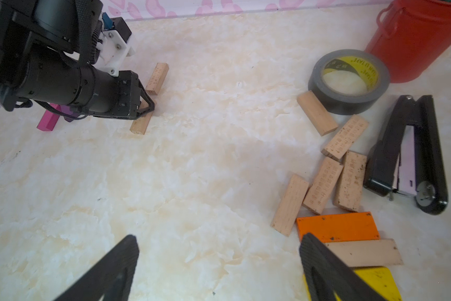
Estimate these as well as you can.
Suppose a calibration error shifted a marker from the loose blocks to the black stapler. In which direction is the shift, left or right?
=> right
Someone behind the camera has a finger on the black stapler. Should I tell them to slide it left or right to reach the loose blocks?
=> left
